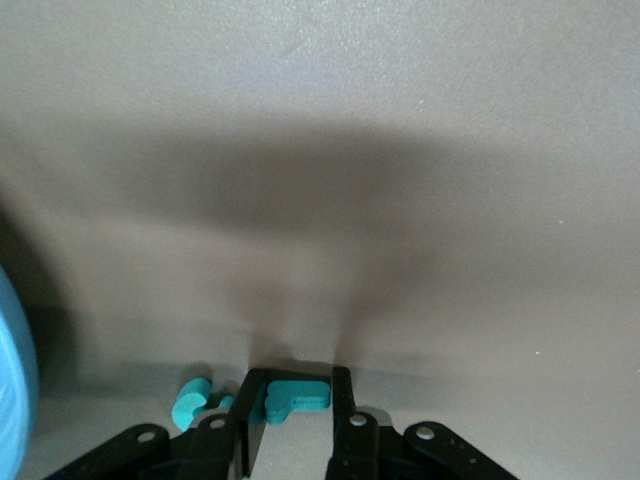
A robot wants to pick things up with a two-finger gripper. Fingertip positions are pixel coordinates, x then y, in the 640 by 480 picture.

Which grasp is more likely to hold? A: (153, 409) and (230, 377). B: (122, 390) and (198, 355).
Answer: A

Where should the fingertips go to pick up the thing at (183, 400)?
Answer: [[154, 377], [227, 413]]

